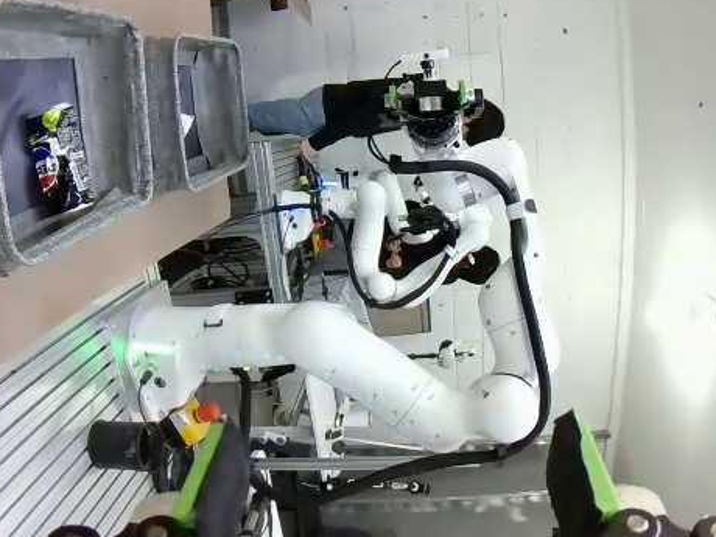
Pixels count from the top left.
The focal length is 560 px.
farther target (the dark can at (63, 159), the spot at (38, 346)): The spot at (38, 346).
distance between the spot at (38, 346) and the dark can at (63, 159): 0.32m.
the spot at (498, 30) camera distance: 3.34m.
